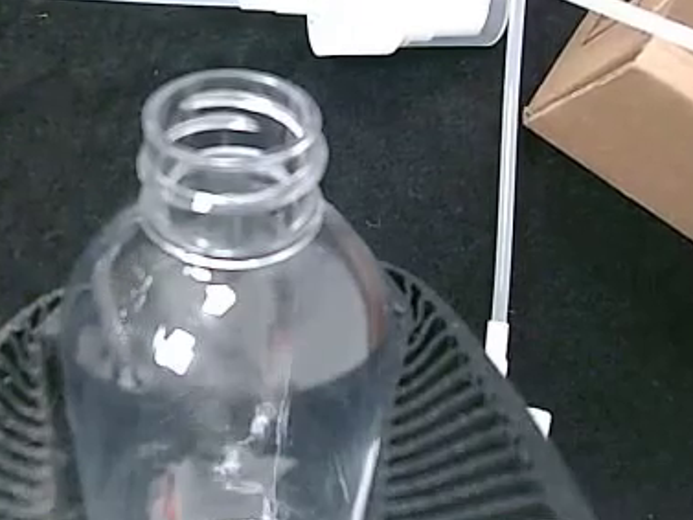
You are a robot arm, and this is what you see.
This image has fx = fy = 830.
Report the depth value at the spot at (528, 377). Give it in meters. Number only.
0.196
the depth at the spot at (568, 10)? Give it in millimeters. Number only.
204
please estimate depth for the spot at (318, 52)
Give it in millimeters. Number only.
183
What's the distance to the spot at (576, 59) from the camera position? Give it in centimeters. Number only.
18.8
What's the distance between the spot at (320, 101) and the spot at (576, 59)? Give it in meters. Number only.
0.057
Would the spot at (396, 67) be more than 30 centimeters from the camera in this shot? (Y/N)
N
